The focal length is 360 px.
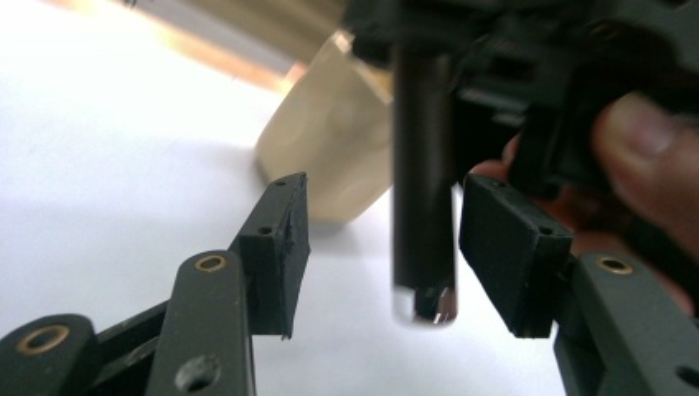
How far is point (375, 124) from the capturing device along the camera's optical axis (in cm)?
20.6

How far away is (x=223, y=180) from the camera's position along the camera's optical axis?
0.788 ft

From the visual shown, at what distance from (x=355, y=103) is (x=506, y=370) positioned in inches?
10.51

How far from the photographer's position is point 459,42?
0.10 meters

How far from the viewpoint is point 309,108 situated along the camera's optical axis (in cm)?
22.8

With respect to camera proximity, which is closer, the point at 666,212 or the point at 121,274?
the point at 666,212

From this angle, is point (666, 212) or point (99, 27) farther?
point (99, 27)

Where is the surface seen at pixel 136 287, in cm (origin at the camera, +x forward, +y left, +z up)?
(15.6, 9.3, -4.0)

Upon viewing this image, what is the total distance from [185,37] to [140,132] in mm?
214

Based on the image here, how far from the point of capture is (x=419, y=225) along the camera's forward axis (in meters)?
0.11

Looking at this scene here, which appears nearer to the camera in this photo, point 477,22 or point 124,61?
point 477,22

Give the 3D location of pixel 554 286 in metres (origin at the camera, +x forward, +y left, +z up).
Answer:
(0.075, -0.044, -0.019)

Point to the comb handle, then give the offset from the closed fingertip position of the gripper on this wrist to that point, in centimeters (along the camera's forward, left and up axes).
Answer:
[424,205], offset (-0.6, -1.2, 0.4)

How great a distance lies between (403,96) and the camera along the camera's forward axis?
113mm

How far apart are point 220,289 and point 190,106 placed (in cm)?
24.6

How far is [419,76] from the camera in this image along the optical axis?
113 millimetres

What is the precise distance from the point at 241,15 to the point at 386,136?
1.36 meters

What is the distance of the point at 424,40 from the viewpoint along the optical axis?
0.10m
